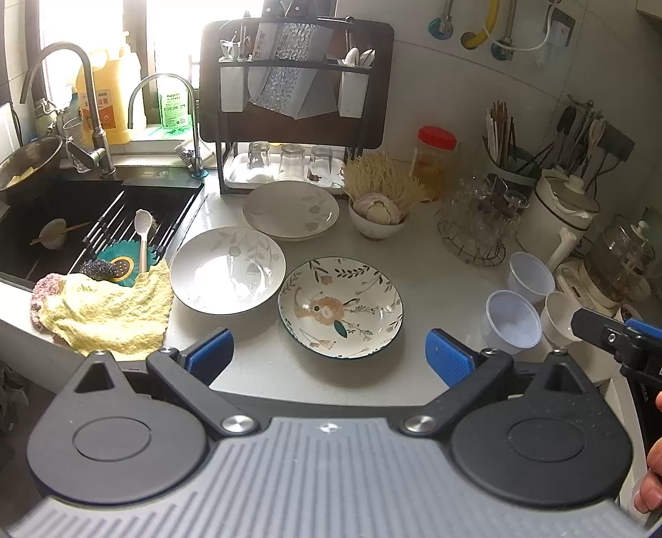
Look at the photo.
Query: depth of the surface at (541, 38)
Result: 46.6 centimeters
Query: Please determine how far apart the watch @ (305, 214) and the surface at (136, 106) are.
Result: This image doesn't seem to have a watch in it.
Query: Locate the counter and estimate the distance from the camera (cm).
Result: (435, 282), 53.8 centimeters
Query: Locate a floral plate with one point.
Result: (340, 307)
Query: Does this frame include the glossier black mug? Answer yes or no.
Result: no
